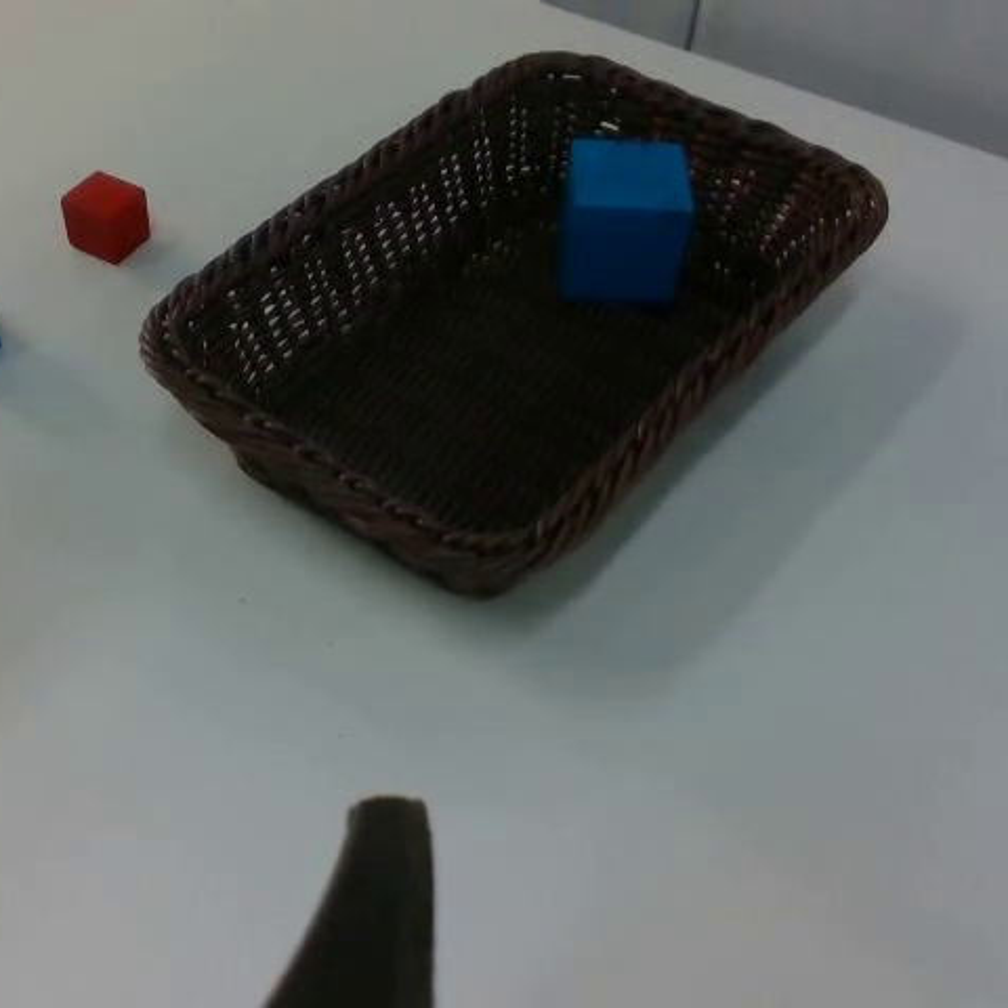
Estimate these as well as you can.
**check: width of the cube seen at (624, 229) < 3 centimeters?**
no

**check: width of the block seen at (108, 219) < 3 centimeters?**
no

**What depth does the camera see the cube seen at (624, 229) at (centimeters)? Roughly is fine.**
55 centimeters

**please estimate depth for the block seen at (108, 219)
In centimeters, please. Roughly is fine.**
61 centimeters

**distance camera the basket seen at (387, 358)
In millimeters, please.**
567 millimeters

